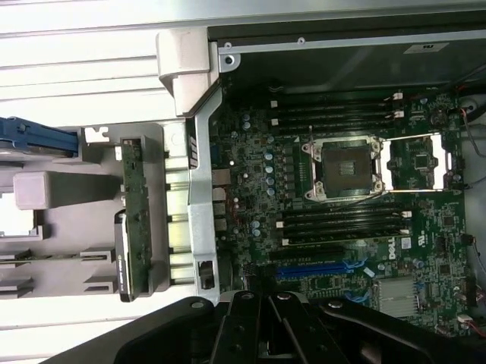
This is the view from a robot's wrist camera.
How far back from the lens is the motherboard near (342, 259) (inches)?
14.0 inches.
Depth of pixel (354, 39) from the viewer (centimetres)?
20.3 centimetres.
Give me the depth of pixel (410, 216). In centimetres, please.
34.7 centimetres.
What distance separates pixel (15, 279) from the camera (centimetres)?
36.4 centimetres.
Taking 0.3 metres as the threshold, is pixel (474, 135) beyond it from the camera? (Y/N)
Y.
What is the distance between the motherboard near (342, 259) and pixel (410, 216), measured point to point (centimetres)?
9.3 centimetres.
